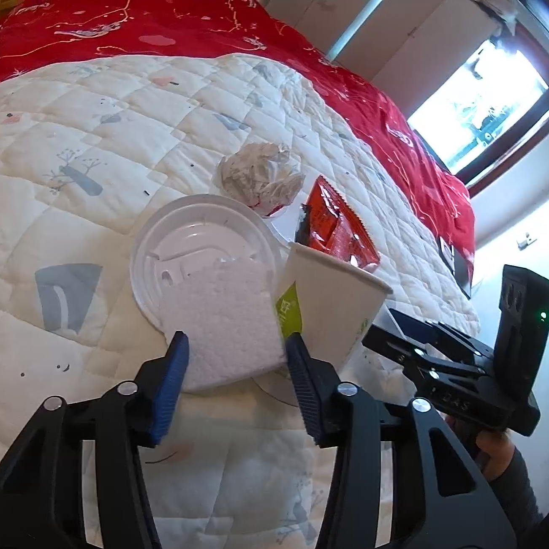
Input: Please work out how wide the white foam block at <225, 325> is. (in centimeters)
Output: about 5.6 centimeters
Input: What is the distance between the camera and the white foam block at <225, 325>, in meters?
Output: about 0.120 meters
